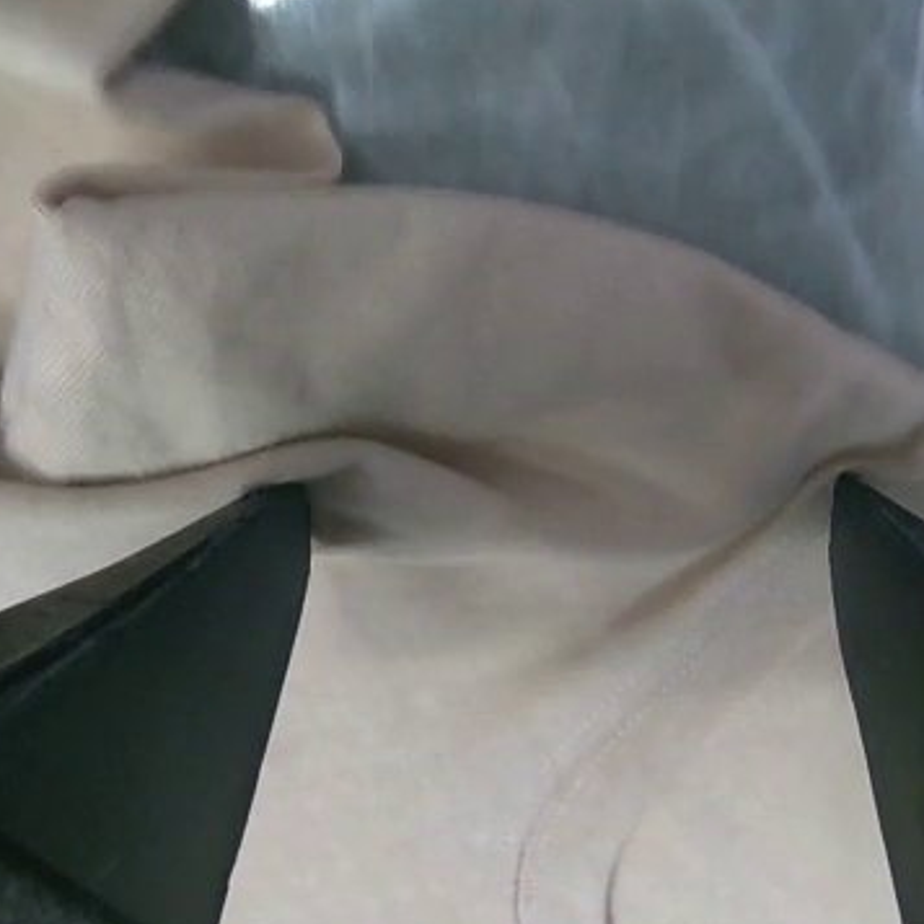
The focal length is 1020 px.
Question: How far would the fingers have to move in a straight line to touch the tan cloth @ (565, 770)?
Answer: 6.2 cm

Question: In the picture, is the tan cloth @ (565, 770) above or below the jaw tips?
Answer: below

